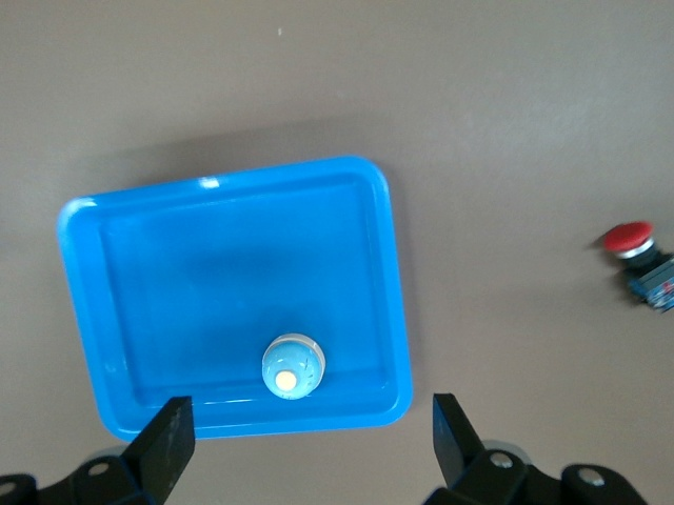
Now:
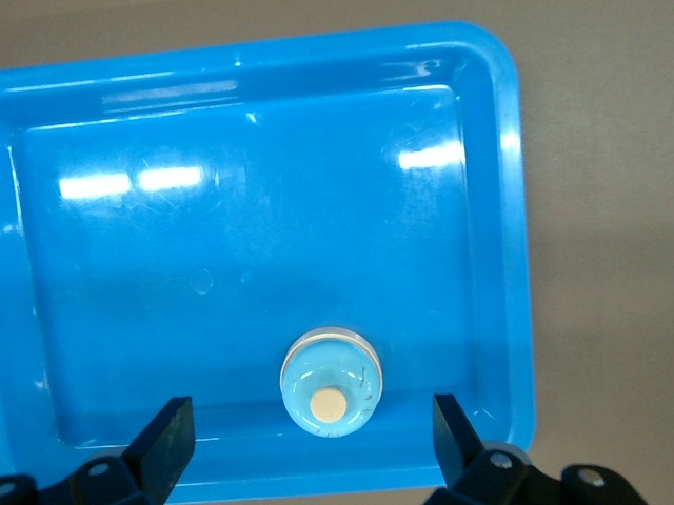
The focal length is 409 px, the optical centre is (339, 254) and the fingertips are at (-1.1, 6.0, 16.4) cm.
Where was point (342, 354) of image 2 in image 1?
[294, 351]
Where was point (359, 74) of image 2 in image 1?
[298, 183]
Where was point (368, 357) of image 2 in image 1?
[311, 351]
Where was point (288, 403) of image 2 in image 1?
[265, 379]
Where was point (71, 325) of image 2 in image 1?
[138, 332]
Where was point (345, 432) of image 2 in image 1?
[299, 397]
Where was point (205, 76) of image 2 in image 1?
[208, 190]
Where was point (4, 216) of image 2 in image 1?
[94, 259]
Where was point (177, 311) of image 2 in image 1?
[201, 324]
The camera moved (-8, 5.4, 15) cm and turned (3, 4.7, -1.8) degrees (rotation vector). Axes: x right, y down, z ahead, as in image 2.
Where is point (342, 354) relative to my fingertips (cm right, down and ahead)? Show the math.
Match in image 1: (294, 351)
Lens distortion: small
With the camera's turn undone = (294, 351) rotated by (-3, -4.7, 1.8) degrees = (255, 373)
Disparity in x = 255 - 342 = -87 px
Pixels from centre = 255 - 339 = -84 px
Depth = (focal length × move right - pixels from centre × move ahead) / disparity = (409 × (-8) - (-84) × 15) / (-87) = (-3272 - (-1260)) / (-87) = -2012 / (-87) = 23.1 cm
Right of the camera = (x - centre x) × depth / focal length = (342 - 339) × 23.1 / 409 = 0.2 cm
Down from the camera = (y - centre y) × depth / focal length = (354 - 254) × 23.1 / 409 = 5.6 cm
Offset = (right, down, depth) - fingertips = (0.2, 5.6, 23.1) - (-1.1, 6.0, 16.4) = (1.3, -0.4, 6.7) cm
Between the fingers? no
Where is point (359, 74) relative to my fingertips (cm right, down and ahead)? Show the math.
Match in image 1: (298, 183)
Lens distortion: small
With the camera's turn undone = (298, 183) rotated by (-3, -4.7, 1.8) degrees = (266, 202)
Disparity in y = 202 - 74 = 128 px
Pixels from centre = 202 - 254 = -52 px
Depth = (focal length × move down - pixels from centre × move ahead) / disparity = (409 × 5.4 - (-52) × 15) / 128 = (2208.6 - (-780)) / 128 = 2988.6 / 128 = 23.3 cm
Right of the camera = (x - centre x) × depth / focal length = (359 - 339) × 23.3 / 409 = 1.1 cm
Down from the camera = (y - centre y) × depth / focal length = (74 - 254) × 23.3 / 409 = -10.3 cm
Offset = (right, down, depth) - fingertips = (1.1, -10.3, 23.3) - (-1.1, 6.0, 16.4) = (2.2, -16.3, 6.9) cm
Between the fingers? no
